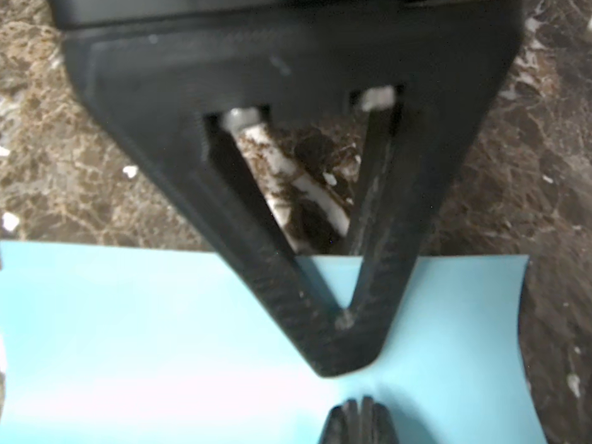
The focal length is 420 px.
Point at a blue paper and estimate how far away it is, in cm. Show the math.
Position in the image: (163, 415)
Edge pixels: (6, 392), (528, 392)
Size in pixels = 528 - 6 = 522 px
Actual size ≈ 12.7 cm
Depth = focal length * actual size / size in pixels = 420 * 12.7 / 522 = 10.2 cm
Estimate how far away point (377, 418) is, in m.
0.086
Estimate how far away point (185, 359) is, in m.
0.104
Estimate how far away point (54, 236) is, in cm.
12.1
